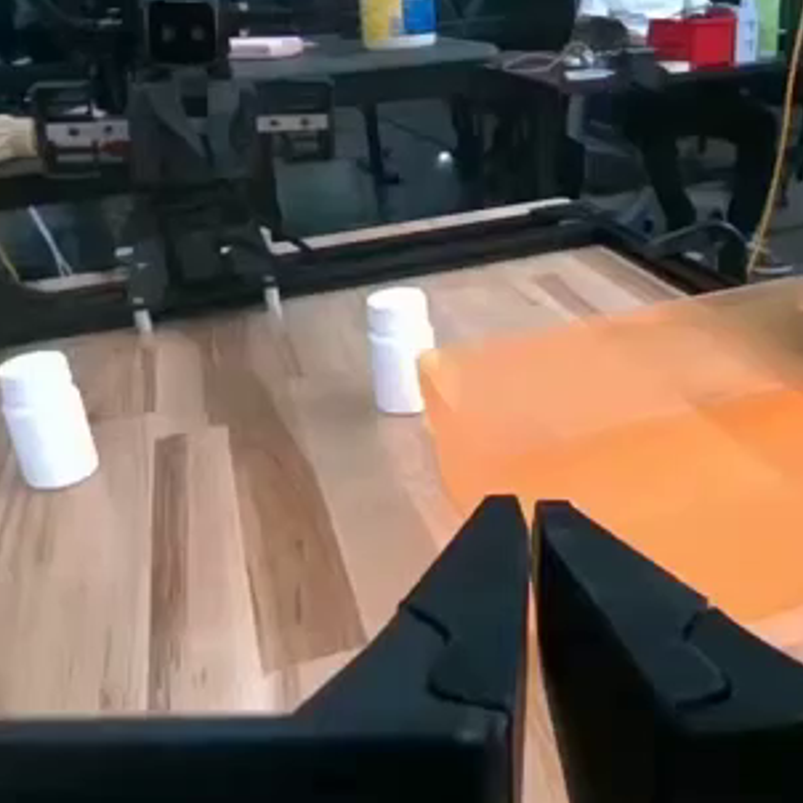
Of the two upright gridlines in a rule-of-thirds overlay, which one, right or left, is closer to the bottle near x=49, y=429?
left
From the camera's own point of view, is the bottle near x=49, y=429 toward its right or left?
left
